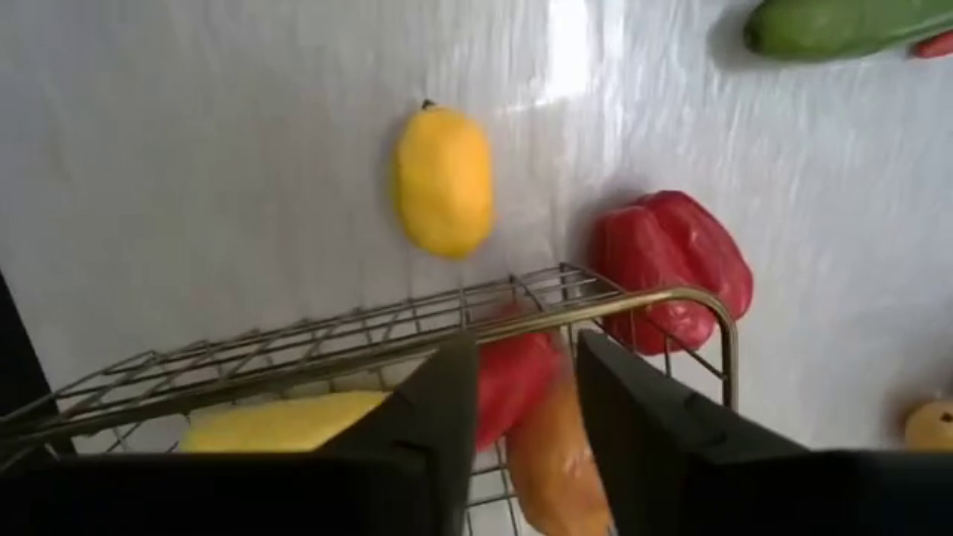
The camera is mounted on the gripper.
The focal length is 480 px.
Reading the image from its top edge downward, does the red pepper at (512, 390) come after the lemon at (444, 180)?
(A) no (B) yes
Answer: (B)
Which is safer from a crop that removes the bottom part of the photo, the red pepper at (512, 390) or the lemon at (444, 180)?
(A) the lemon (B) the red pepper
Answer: (A)
